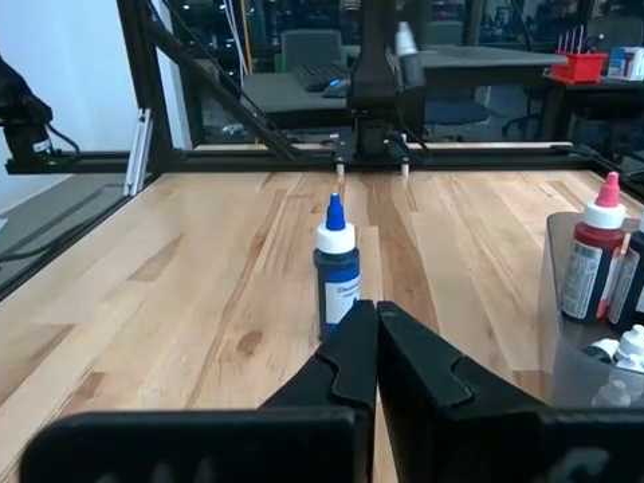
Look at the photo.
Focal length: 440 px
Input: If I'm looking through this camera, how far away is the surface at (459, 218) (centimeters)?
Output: 55.6 centimeters
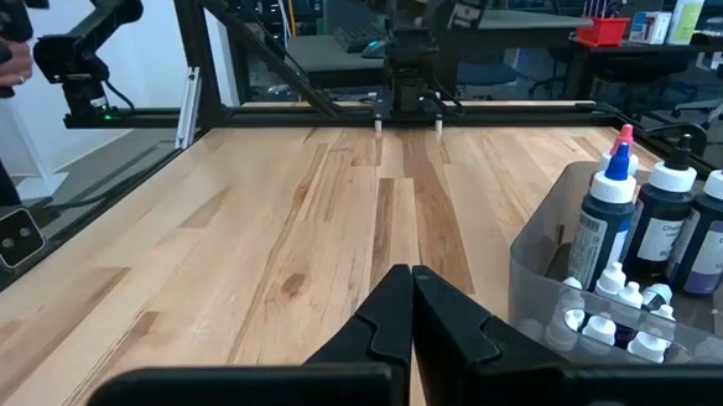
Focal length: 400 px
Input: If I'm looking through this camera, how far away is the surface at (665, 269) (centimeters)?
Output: 31.8 centimeters
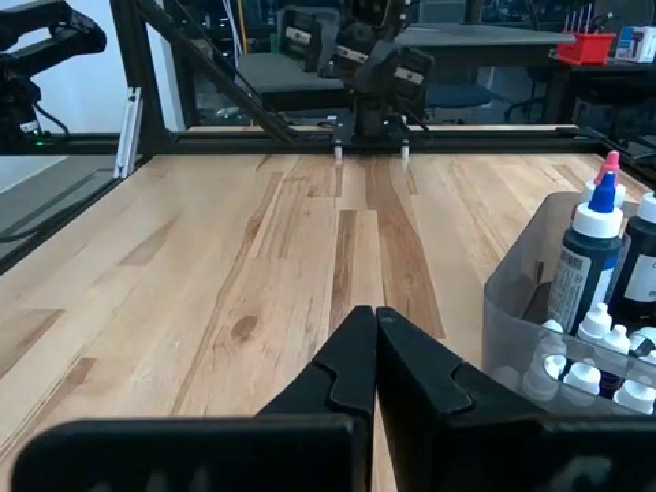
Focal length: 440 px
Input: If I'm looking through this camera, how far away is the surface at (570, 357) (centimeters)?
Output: 23.8 centimeters
